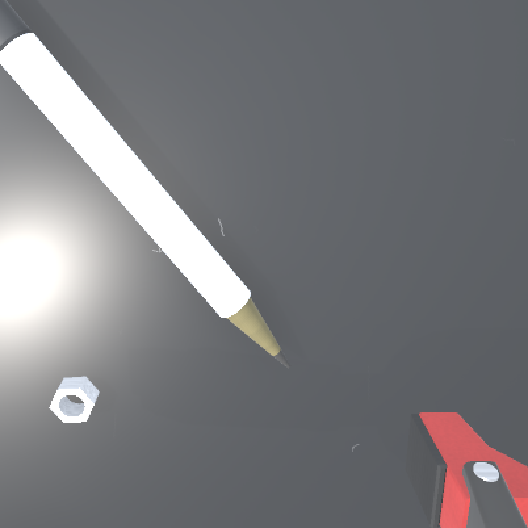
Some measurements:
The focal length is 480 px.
<question>How far apart are the fingertips and the marker? Measure in inches.</question>
<answer>3.0 inches</answer>
<question>Give the straight-line distance between the nut and the tool tip. Measure in inches.</question>
<answer>2.5 inches</answer>
<question>The spot at (129, 91) or the spot at (181, 227): which one is nearer the fingertips?</question>
<answer>The spot at (181, 227)</answer>
